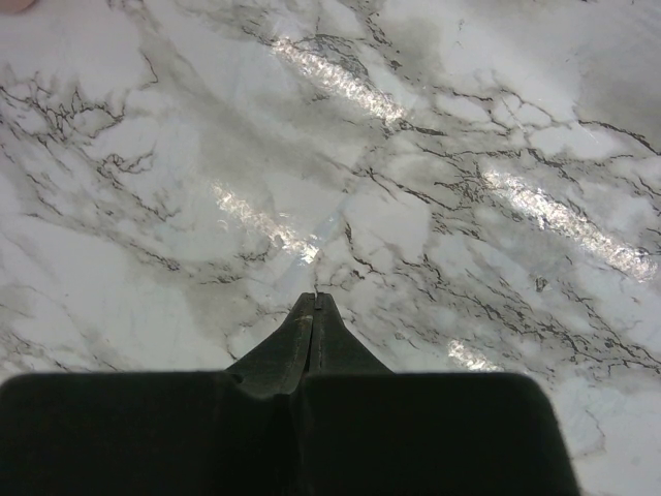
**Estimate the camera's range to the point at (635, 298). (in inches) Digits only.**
7.0

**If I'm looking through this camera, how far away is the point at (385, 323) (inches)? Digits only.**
8.0

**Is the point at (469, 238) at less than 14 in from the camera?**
yes

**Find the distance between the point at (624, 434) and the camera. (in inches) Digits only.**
7.5

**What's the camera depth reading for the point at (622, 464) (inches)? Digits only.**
7.6

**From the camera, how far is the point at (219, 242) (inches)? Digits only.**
8.3

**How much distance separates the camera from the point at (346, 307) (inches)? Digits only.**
8.1

